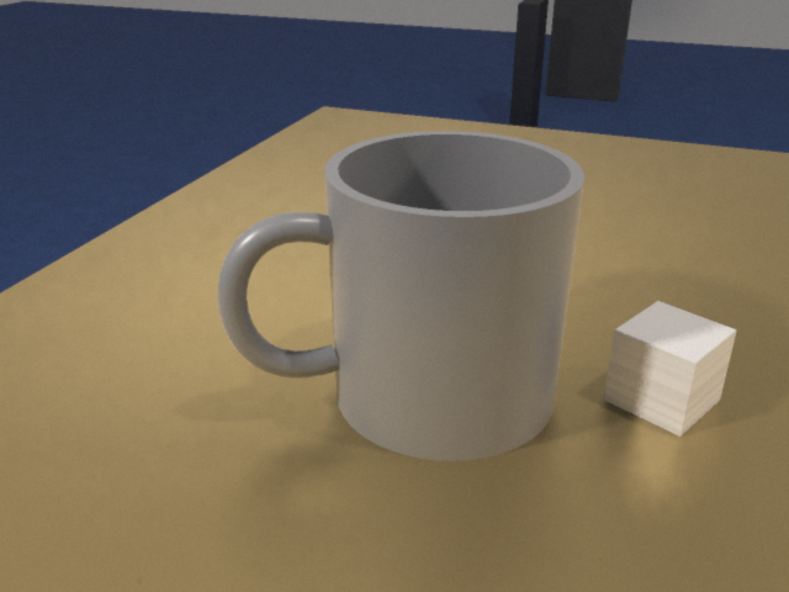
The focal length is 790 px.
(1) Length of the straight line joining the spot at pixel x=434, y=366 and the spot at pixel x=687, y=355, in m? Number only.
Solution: 0.091
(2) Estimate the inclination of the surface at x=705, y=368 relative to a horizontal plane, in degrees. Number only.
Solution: 90
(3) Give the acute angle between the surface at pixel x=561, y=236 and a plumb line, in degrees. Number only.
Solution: 1
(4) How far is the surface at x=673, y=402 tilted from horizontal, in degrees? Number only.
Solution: 90
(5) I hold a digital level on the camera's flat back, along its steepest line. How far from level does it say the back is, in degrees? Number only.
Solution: 62
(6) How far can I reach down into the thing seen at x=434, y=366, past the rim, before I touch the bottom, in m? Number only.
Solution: 0.083
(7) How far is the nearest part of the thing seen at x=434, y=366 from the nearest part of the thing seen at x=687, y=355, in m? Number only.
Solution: 0.018
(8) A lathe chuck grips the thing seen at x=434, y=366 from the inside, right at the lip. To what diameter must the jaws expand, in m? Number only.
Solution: 0.078
